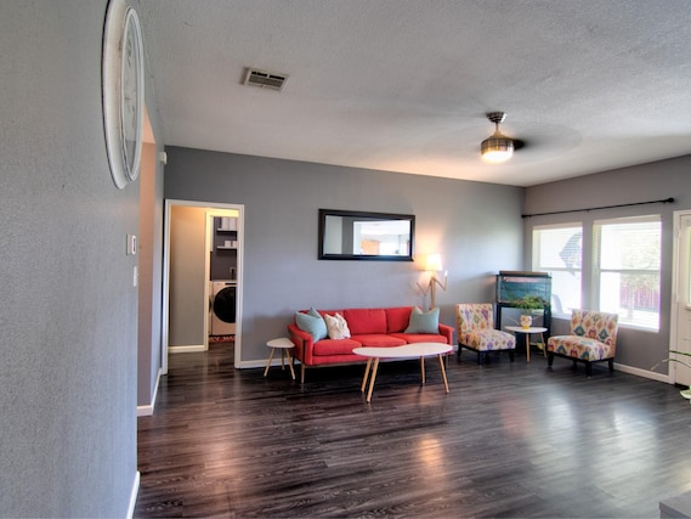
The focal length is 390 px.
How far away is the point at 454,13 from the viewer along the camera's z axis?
2.05 metres

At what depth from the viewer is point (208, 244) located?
19.0 ft

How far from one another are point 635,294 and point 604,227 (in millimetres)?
1026

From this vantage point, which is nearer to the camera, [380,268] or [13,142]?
[13,142]

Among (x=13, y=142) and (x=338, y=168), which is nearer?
(x=13, y=142)

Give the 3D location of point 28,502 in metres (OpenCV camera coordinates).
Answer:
(-0.59, 0.45, 0.71)

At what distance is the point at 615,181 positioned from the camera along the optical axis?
5.48 m

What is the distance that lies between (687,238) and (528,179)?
85.7 inches

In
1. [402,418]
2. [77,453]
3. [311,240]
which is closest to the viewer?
[77,453]

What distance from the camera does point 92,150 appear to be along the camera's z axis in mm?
1154

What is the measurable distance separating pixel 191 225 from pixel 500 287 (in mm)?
4944

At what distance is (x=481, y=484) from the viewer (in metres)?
2.44

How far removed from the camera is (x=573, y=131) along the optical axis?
388 centimetres

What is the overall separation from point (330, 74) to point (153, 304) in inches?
101

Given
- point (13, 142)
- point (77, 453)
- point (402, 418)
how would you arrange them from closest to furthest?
1. point (13, 142)
2. point (77, 453)
3. point (402, 418)

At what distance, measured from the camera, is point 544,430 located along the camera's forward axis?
327cm

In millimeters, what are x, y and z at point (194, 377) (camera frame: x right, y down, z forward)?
(-1751, 1369, 4479)

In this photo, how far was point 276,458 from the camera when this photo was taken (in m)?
2.69

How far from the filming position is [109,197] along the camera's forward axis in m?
1.43

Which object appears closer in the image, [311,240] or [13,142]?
[13,142]

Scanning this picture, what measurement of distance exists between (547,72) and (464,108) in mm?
740

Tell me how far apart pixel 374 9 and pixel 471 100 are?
4.67 feet

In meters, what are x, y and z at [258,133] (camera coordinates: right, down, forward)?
(-0.92, -1.33, 4.08)
